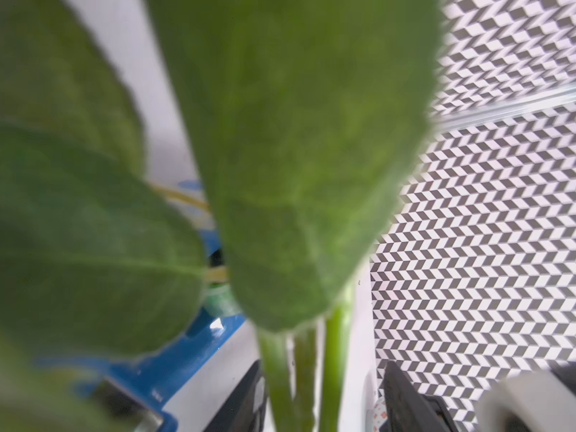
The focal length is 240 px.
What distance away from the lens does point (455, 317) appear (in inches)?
23.98

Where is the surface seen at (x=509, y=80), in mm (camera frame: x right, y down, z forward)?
(494, -283, 516)

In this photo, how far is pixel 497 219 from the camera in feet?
1.918

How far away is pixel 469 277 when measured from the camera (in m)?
0.600

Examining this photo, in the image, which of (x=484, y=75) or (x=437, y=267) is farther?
(x=437, y=267)

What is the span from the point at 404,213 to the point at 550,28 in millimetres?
430

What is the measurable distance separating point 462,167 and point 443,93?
0.627 ft

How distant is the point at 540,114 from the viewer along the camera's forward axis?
22.03 inches

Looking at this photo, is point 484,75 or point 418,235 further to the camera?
point 418,235

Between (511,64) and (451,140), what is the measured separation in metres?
0.194

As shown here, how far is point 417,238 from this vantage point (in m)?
0.664

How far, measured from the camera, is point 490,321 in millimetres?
574

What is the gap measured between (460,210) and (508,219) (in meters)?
0.104

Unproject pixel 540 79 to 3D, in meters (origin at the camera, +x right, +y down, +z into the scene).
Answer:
(0.560, -0.284, 0.508)

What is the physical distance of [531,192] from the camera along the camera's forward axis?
22.00 inches

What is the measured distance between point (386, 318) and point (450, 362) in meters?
0.182

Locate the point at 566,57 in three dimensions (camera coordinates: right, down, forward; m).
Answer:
(0.552, -0.296, 0.451)

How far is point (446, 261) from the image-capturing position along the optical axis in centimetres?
62.8

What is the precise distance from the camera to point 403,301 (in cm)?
67.1

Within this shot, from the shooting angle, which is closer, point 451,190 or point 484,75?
point 484,75

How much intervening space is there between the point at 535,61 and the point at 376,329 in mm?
697
